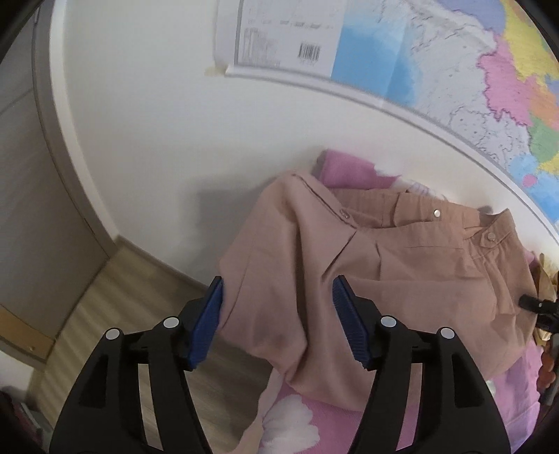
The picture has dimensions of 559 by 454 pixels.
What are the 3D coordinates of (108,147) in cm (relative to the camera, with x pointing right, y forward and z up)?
(-52.4, 45.5, 23.9)

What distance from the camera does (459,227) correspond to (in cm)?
24.5

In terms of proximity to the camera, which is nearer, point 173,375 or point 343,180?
point 173,375

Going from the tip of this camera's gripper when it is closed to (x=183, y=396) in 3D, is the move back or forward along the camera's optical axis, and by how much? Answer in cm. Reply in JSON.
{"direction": "back", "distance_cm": 9.0}

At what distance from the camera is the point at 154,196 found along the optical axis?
527 mm

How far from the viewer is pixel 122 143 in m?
0.424

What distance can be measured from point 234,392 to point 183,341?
2.943 ft

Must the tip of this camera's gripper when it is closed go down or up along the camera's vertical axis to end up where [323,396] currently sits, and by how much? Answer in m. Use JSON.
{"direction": "down", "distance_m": 0.101}

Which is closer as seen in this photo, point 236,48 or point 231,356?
point 236,48

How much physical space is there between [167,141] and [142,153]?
0.387 feet

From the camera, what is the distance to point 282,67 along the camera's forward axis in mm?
227

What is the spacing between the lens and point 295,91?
24.6 centimetres

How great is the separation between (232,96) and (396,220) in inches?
12.00

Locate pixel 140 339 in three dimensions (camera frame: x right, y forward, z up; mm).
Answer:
(-55, 62, -44)

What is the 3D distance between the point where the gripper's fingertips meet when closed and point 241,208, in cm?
31.8

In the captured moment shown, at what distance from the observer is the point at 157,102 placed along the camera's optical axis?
0.314 m

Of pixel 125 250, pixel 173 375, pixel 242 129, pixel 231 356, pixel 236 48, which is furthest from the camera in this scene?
pixel 125 250

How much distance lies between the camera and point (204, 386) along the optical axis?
0.673 m

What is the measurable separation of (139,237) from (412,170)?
1014 mm

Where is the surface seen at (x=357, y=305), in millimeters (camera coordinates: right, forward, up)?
(33, 85, -34)

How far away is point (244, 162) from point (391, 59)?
0.928 feet

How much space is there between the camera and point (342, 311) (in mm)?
96

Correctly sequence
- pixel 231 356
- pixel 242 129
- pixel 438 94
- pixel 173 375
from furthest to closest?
pixel 231 356 → pixel 242 129 → pixel 438 94 → pixel 173 375

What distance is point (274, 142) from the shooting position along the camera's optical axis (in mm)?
311

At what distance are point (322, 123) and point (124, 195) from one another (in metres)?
0.699

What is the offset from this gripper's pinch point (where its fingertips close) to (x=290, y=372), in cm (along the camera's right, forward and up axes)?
(0.7, 0.9, -7.9)
